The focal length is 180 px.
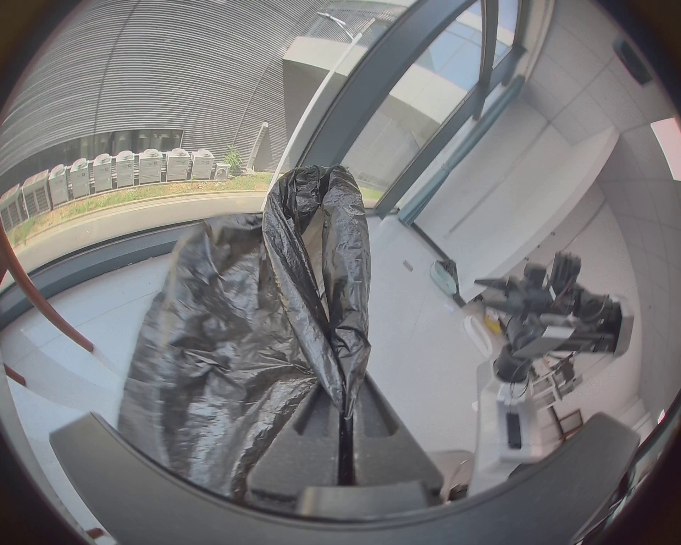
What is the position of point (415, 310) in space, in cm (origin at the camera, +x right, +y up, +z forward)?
(52.3, -26.4, 120.5)

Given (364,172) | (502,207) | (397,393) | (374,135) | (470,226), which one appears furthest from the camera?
(470,226)

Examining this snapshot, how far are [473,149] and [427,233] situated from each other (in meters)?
1.446

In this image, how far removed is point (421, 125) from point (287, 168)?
1328 millimetres

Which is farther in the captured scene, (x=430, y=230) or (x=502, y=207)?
(x=430, y=230)

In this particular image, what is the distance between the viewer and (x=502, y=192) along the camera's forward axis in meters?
1.873

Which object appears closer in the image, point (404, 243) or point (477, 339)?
point (477, 339)

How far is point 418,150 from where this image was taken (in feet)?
5.364

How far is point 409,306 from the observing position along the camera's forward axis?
47.33 inches

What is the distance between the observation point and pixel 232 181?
2.092 ft

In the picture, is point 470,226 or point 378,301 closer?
point 378,301

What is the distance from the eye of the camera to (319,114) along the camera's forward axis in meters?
0.637

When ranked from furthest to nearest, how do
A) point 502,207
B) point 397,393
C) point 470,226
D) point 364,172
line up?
1. point 470,226
2. point 502,207
3. point 364,172
4. point 397,393

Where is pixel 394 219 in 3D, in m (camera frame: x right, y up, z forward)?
(0.791, 0.785, 2.582)

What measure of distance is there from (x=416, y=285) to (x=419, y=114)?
4.644 feet

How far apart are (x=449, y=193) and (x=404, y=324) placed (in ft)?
7.678

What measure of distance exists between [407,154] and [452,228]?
1516 mm

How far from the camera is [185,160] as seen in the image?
1.410 ft

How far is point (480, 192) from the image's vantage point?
2086mm

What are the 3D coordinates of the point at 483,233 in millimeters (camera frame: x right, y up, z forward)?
(2036, 559, 2173)

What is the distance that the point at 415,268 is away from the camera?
5.692 feet

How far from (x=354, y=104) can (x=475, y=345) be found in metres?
2.012

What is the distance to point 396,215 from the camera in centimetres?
276.2
